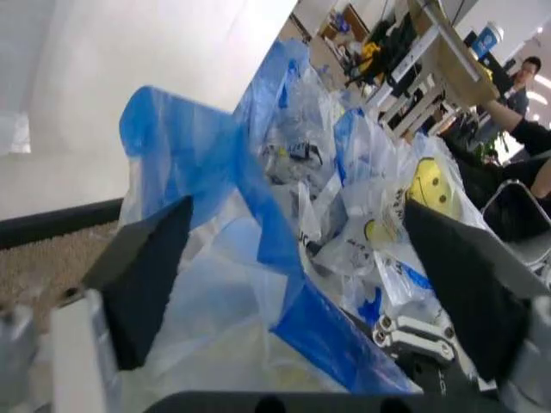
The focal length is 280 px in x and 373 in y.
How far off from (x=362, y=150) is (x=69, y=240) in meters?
0.689

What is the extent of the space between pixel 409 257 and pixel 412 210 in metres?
0.574

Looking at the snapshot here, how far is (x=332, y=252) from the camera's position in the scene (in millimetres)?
707

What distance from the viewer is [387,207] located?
2.274 feet

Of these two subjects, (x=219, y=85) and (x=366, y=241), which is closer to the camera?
(x=219, y=85)

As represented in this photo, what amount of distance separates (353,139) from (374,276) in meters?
0.296

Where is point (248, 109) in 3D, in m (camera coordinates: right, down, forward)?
(-0.072, -0.211, 0.801)

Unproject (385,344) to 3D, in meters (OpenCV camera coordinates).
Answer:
(0.079, 0.072, 0.196)

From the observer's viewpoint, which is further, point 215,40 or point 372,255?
point 372,255

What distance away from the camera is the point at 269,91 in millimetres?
804

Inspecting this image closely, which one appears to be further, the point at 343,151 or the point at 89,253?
the point at 343,151

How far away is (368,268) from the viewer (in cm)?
65.4

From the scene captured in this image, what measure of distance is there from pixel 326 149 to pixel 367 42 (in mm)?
3431

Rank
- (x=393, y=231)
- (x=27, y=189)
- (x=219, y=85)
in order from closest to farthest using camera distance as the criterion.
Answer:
(x=27, y=189), (x=219, y=85), (x=393, y=231)

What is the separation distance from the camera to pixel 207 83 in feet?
1.574

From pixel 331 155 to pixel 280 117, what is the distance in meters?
0.181

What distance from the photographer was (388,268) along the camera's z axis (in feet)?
2.093

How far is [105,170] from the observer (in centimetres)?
45.7

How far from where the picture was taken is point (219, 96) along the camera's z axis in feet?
1.724

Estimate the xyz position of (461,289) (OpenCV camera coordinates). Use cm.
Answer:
(6.0, 2.0, 8.9)

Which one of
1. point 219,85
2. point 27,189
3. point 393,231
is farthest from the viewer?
point 393,231

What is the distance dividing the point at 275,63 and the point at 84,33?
1.918 feet

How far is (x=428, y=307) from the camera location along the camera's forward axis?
660 millimetres
